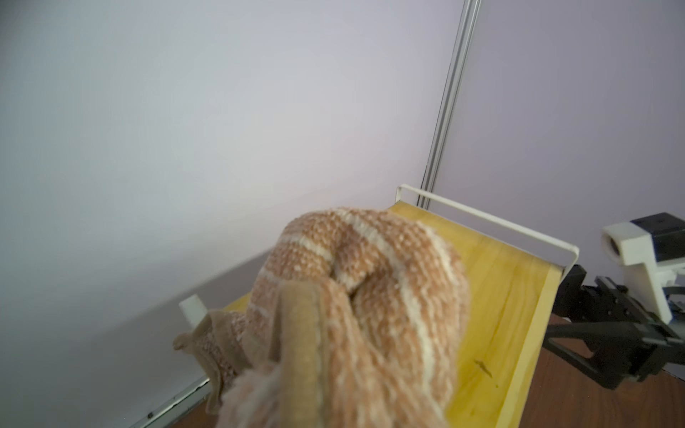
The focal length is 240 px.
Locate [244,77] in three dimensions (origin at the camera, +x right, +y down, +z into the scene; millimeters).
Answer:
(-129, -171, 321)

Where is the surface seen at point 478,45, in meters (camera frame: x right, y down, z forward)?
(0.362, -0.411, 0.625)

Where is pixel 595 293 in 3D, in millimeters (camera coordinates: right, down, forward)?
(272, 80, 254)

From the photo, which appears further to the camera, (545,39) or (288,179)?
(545,39)

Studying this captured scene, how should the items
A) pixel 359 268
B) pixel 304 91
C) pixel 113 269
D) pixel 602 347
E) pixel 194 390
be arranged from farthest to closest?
pixel 194 390, pixel 304 91, pixel 113 269, pixel 602 347, pixel 359 268

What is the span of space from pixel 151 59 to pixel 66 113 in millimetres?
92

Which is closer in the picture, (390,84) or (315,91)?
(315,91)

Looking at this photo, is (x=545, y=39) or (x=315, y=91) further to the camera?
(x=545, y=39)

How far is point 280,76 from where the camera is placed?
35.4 centimetres

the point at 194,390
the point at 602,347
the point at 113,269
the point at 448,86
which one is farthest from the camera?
the point at 448,86

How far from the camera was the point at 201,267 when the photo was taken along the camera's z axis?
385 mm

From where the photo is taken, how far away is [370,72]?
469mm

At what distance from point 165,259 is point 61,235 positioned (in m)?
0.11

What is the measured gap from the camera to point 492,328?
7.40 inches

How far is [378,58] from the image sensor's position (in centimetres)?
46.7

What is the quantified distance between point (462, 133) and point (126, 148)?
2.583 ft

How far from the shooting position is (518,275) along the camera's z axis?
230 mm

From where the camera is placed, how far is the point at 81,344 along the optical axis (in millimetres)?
307

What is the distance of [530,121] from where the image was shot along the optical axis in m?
0.61

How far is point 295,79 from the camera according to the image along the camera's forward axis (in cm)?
37.1

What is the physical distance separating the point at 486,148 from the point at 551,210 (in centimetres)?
23.1

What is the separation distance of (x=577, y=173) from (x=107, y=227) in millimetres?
919

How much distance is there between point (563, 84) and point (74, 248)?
909 millimetres
